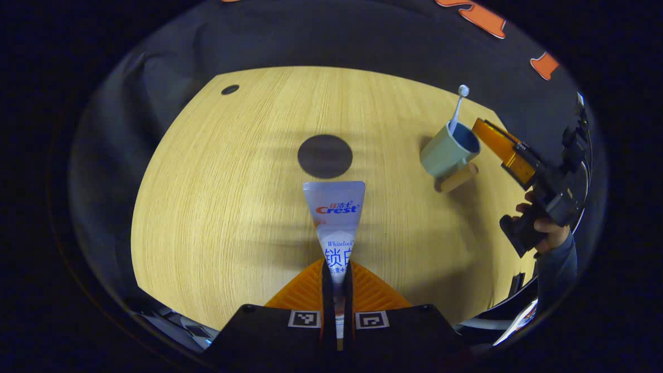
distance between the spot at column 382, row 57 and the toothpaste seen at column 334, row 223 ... 52.2 centimetres
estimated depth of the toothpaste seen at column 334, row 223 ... 12.8 centimetres
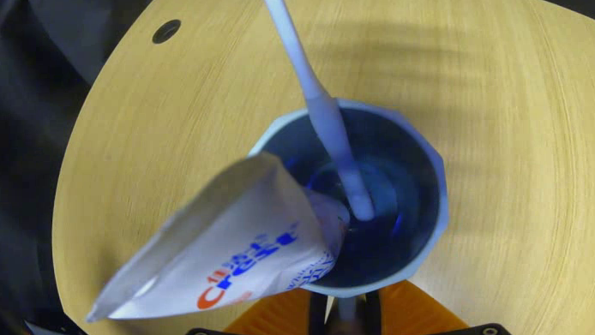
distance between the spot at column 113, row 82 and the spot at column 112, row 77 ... 1.7 centimetres
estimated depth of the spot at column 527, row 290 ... 15.6 centimetres
